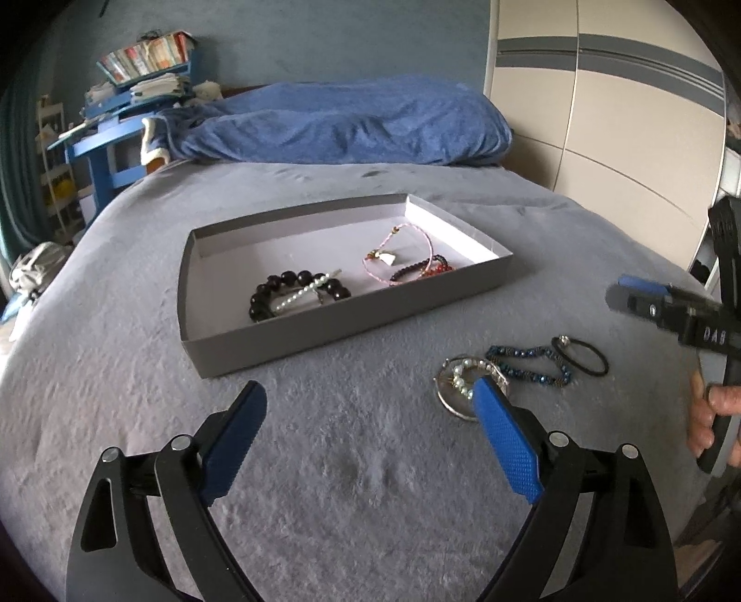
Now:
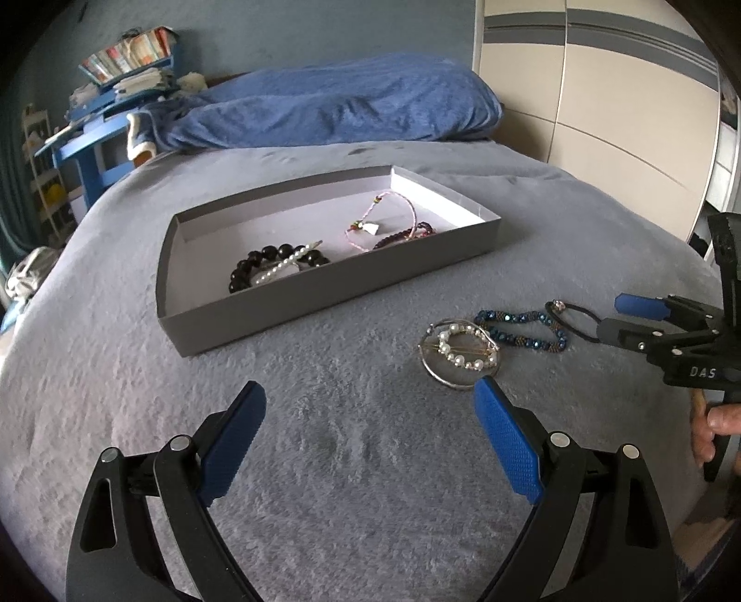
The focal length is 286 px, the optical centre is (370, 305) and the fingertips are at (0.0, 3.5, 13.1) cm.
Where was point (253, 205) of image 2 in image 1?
[271, 226]
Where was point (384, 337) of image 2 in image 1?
[402, 370]
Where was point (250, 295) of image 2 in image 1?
[273, 324]
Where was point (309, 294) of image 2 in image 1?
[330, 325]
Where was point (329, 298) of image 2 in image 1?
[349, 328]
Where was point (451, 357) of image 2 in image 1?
[465, 391]
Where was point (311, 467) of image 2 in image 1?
[334, 491]
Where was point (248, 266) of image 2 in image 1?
[267, 290]
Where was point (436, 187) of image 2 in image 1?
[450, 219]
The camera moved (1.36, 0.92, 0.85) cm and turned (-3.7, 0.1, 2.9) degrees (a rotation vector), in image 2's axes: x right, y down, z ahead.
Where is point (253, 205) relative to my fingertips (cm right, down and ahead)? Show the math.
Same point in image 1: (271, 226)
Lens distortion: too large to triangulate
Depth by eye ≈ 29.6 cm
Right of the camera ≈ -13.5 cm
Down from the camera ≈ -11.6 cm
Offset = (right, down, depth) - fingertips = (-13.5, -11.6, 29.6) - (0.0, 3.5, 13.1) = (-13.5, -15.1, 16.5) cm
Between the fingers? no
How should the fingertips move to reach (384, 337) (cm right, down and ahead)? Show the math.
Same point in image 1: (402, 370)
Lens distortion: small
Without the rotation = (402, 370) rotated by (3.7, -0.1, -2.9) degrees = (404, 349)
Disparity in x = 404 - 384 = 20 px
Pixels from centre = 404 - 370 = 34 px
Depth = (focal length * move right - pixels from centre * move ahead) / disparity = (286 * 1.36 - 34 * 0.85) / 20 = (388.96 - 28.9) / 20 = 360.06 / 20 = 18.0 cm
Right of the camera = (x - centre x) * depth / focal length = (384 - 370) * 18.0 / 286 = 0.9 cm
Down from the camera = (y - centre y) * depth / focal length = (337 - 305) * 18.0 / 286 = 2.0 cm
Offset = (right, down, depth) - fingertips = (0.9, 2.0, 18.0) - (0.0, 3.5, 13.1) = (0.9, -1.5, 4.9) cm
Between the fingers? no
